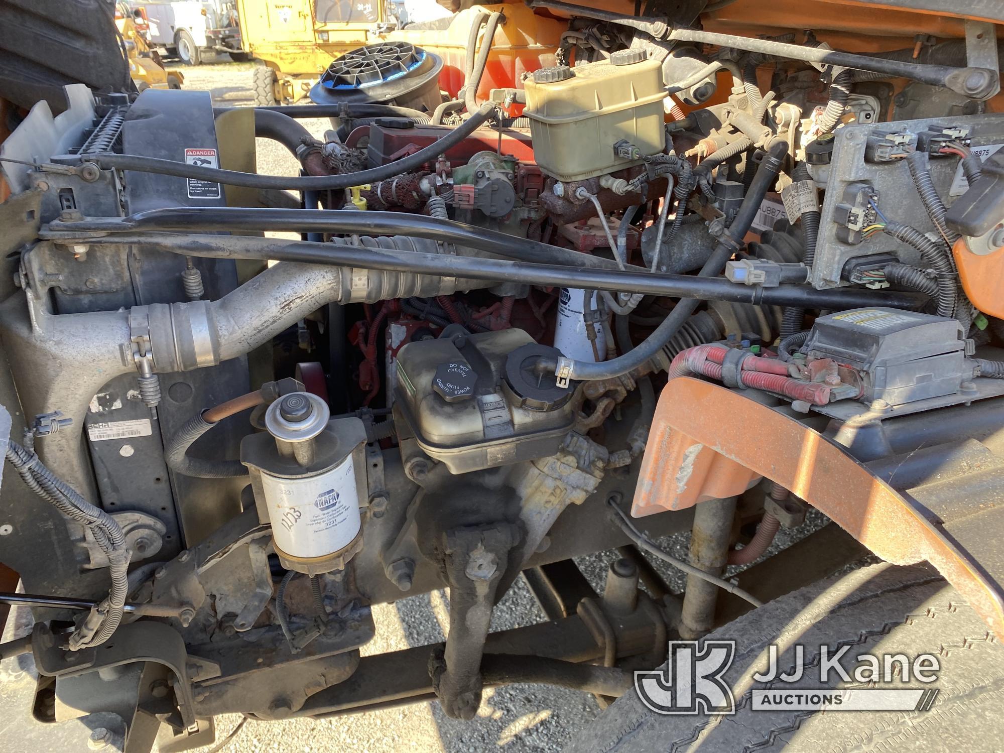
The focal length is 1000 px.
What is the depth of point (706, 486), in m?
1.047
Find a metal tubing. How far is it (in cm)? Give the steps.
Pixel: (499, 269)
Edge pixels: (95, 239), (914, 305)
Size in the image = sqrt((914 - 95)**2 + (305 - 239)**2) = 822 px
True size ~ 85.4 cm
Distance from the camera = focal length * true size / size in the image = 1000 * 85.4 / 822 = 103.9 cm
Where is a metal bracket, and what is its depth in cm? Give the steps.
Pixel: (117, 655)
Edge pixels: (31, 643), (185, 665)
Size in the image = sqrt((185 - 31)**2 + (665 - 643)**2) = 156 px
True size ~ 17.2 cm
Distance from the camera = focal length * true size / size in the image = 1000 * 17.2 / 156 = 110.3 cm
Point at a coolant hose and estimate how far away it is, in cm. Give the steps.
Pixel: (295, 180)
Edge pixels: (81, 159), (491, 114)
Size in the image = sqrt((491 - 81)**2 + (159 - 114)**2) = 412 px
True size ~ 47.9 cm
Distance from the camera = focal length * true size / size in the image = 1000 * 47.9 / 412 = 116.3 cm
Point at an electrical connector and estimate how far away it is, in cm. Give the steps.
Pixel: (855, 212)
Edge pixels: (845, 242), (865, 182)
Size in the image = sqrt((865 - 845)**2 + (242 - 182)**2) = 63 px
True size ~ 6.0 cm
Distance from the camera = focal length * true size / size in the image = 1000 * 6.0 / 63 = 95.2 cm
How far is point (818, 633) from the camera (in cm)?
94.0
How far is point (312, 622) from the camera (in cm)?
120.0
